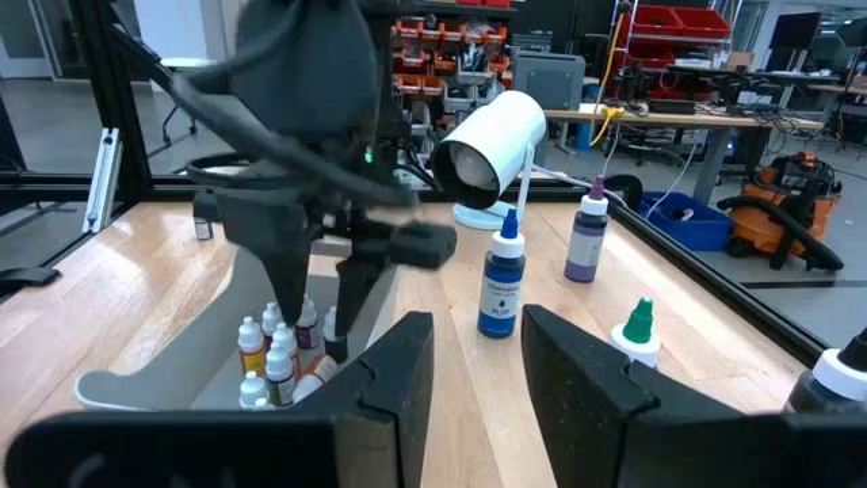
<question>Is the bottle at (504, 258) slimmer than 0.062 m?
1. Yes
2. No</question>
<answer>1</answer>
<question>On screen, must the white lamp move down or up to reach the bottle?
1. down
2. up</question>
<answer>1</answer>
